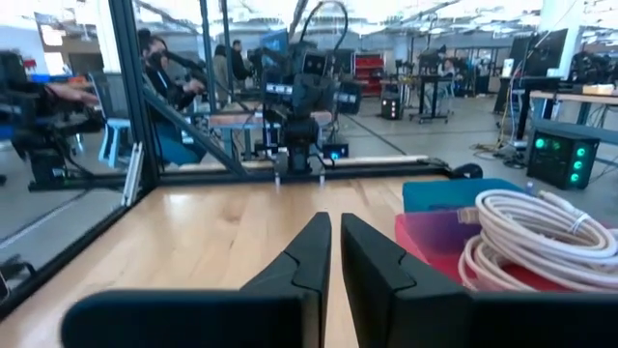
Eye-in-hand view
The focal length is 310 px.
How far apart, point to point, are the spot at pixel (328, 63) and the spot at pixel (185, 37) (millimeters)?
Roughly 3807 mm in a straight line.
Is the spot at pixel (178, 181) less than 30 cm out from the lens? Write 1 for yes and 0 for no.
0
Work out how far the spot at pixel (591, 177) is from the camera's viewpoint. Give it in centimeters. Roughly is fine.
Maybe 304 cm.
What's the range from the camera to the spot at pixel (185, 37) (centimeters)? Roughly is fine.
Depth: 378 cm.
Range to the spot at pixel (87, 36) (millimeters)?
About 4060 mm from the camera.
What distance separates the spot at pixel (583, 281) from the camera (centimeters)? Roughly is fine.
Around 29 cm.
